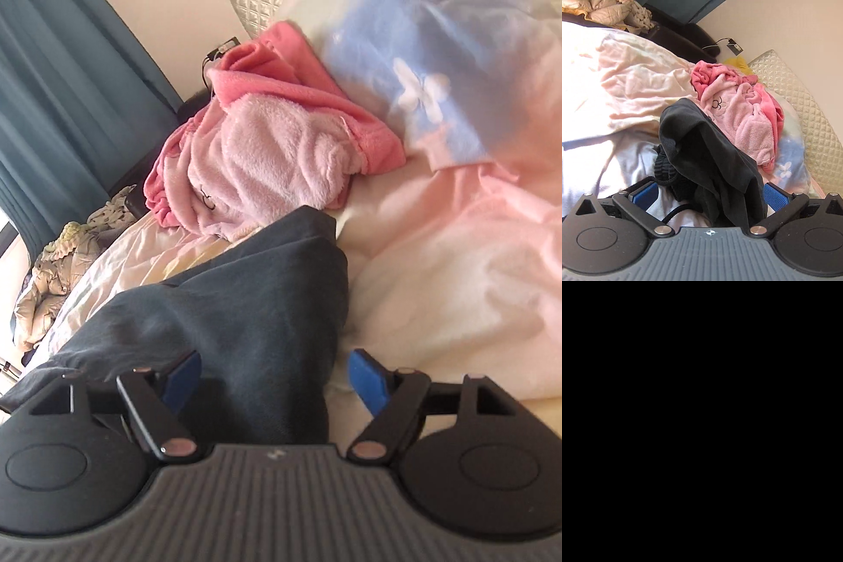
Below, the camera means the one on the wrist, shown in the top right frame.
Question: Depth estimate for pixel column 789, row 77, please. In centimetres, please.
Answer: 99.3 centimetres, roughly.

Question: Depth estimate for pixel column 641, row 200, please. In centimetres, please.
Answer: 10.0 centimetres, roughly.

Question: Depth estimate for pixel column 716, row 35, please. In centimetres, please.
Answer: 139.2 centimetres, roughly.

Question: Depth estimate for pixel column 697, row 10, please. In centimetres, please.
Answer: 130.8 centimetres, roughly.

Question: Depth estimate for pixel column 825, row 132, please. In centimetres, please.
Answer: 84.7 centimetres, roughly.

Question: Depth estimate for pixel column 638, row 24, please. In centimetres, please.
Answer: 82.3 centimetres, roughly.

